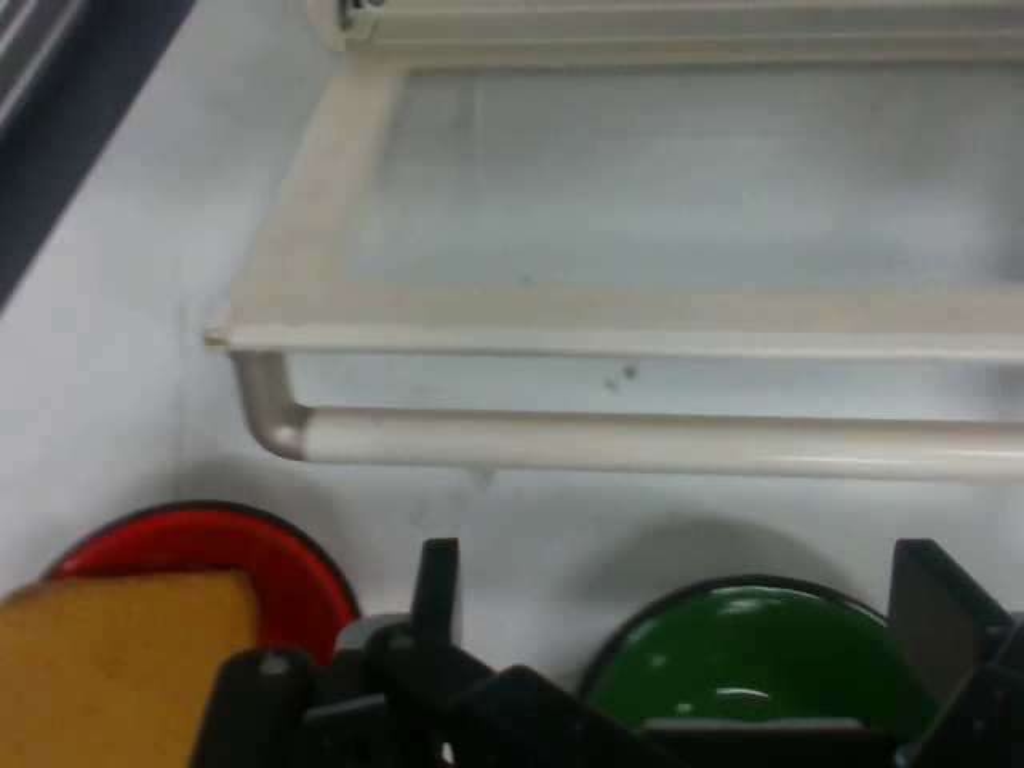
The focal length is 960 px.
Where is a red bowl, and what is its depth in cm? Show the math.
Location: (308, 600)
Edge pixels: (103, 529), (357, 607)
Apparent span = √((357 - 103)² + (607 - 529)²) = 266 px
Real span ≈ 11.0 cm
Distance from the camera = focal length × real span / apparent span = 960 × 11.0 / 266 = 39.7 cm
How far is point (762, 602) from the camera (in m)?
0.38
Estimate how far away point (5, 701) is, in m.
0.36
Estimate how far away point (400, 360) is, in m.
0.47
